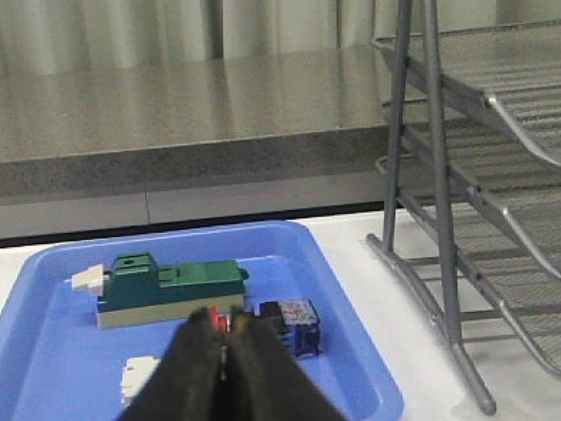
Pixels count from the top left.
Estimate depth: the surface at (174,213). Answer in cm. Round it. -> roughly 76 centimetres
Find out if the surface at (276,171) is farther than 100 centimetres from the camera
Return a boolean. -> false
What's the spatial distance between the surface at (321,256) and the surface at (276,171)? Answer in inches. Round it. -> roughly 7 inches
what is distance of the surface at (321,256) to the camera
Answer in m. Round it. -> roughly 0.60 metres
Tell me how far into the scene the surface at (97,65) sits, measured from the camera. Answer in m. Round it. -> roughly 1.31 metres
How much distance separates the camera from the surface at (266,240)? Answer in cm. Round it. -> roughly 67 centimetres
